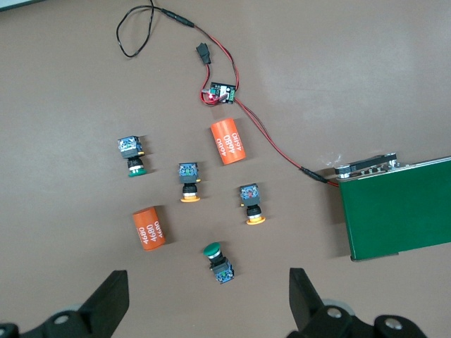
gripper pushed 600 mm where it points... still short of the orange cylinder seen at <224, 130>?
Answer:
No
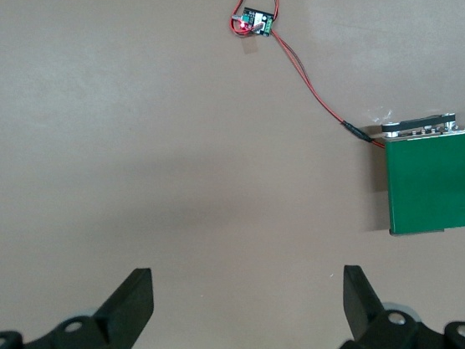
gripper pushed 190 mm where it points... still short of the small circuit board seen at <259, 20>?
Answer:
Yes
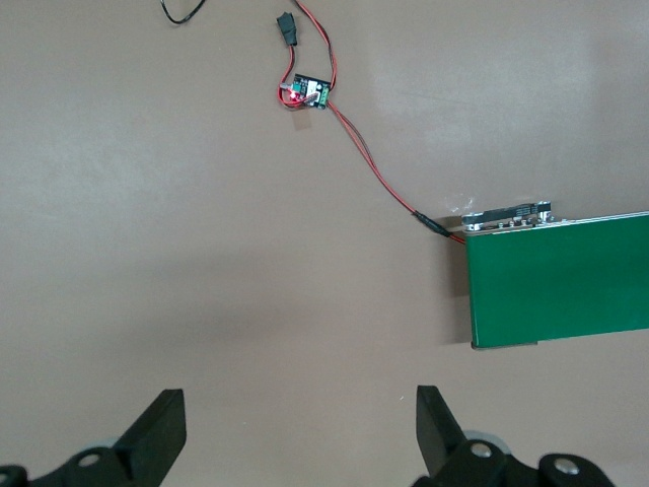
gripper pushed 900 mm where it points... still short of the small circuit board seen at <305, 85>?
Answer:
No
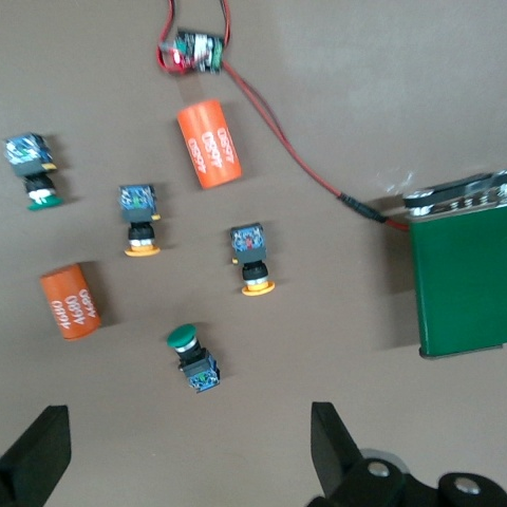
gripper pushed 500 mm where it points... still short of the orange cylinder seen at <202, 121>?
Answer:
No
